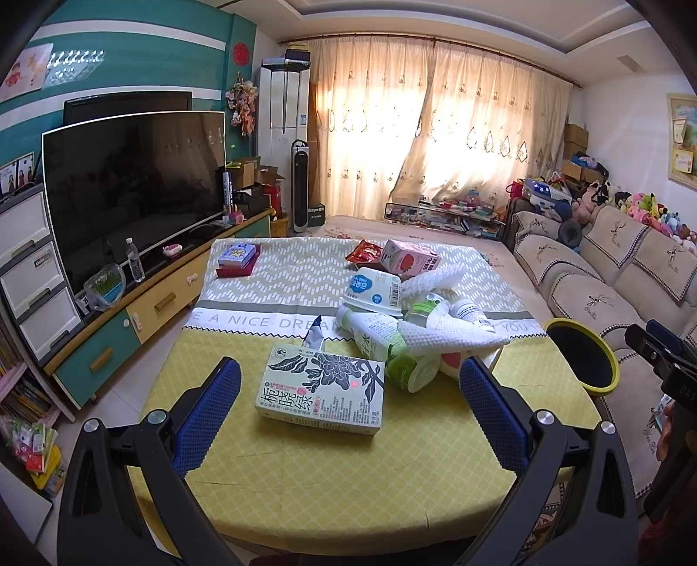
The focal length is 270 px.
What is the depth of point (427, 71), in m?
2.031
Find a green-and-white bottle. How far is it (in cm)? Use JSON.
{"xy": [384, 348], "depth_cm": 28.1}
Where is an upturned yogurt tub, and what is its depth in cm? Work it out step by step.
Pixel: (373, 290)
Edge pixels: (348, 284), (400, 296)
Apparent size = sqrt((400 - 348)^2 + (296 - 284)^2) = 53 px
True size: about 7.1 cm
Distance = focal length * true size / apparent size = 270 * 7.1 / 53 = 36.2 cm
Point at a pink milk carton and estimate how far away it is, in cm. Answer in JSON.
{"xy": [409, 261], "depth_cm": 45.8}
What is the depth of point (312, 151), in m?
2.621
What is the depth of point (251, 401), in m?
0.258
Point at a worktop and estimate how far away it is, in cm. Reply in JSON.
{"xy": [392, 470], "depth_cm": 20.0}
